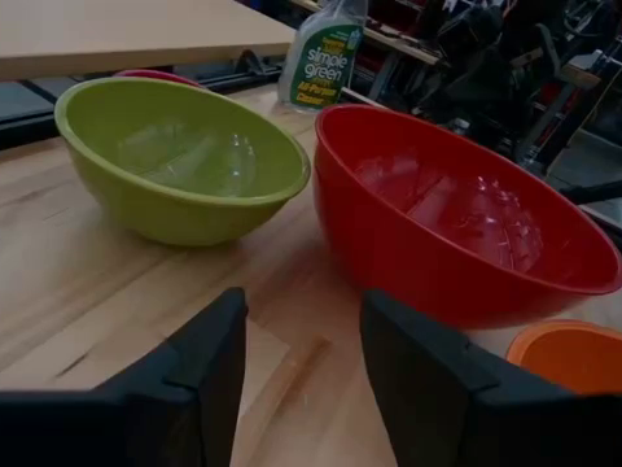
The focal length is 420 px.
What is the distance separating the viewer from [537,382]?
6.5 cm

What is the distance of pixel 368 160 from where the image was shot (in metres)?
0.426

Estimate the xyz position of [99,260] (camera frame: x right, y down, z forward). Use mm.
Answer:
(-147, 18, 278)

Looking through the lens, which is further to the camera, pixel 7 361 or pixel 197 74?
pixel 197 74

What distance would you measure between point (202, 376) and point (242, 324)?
0.032 m

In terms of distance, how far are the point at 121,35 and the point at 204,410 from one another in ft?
2.065

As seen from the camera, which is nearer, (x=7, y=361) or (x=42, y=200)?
(x=7, y=361)

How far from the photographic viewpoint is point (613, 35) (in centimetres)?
73.2

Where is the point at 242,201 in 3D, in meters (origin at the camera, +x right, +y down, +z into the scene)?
(-0.043, -0.020, 0.258)

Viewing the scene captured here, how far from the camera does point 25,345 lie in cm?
21.2

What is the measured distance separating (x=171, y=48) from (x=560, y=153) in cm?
429.4

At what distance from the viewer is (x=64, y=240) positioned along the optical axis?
28.0 centimetres

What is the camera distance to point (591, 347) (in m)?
0.264

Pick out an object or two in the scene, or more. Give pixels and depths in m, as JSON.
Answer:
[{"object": "red bowl", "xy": [465, 213], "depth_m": 0.437}]

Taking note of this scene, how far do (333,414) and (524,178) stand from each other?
12.04 inches

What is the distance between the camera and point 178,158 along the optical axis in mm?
364

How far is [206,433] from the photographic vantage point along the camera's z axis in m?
0.061

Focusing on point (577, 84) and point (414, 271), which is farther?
point (577, 84)
